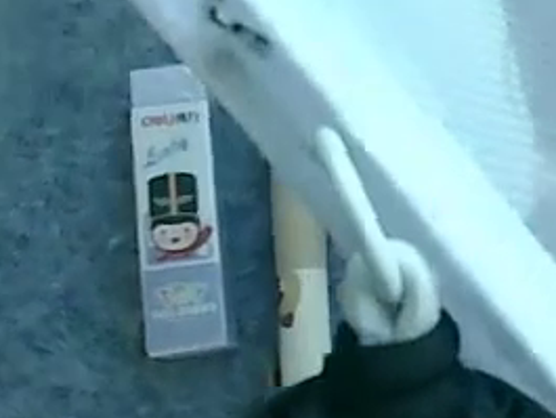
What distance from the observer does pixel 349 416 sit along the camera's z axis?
0.366 ft

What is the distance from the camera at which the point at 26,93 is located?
0.717ft

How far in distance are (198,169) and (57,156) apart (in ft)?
0.099

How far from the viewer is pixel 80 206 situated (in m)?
0.212

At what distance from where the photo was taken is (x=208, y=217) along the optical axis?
0.207 m

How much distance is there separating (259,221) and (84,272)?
0.122 feet

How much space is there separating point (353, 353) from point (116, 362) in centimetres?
10.3

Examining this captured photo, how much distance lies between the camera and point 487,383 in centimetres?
11.8

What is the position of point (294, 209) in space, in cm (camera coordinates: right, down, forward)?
(0.4, 0.0, 20.7)

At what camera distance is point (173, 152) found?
20.8cm

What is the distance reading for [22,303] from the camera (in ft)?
0.688

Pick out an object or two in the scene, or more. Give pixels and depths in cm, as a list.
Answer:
- small box (179, 240): 20.4 cm

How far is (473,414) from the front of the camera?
0.111m

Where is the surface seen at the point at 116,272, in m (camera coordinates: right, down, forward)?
(-0.033, 0.013, 0.209)
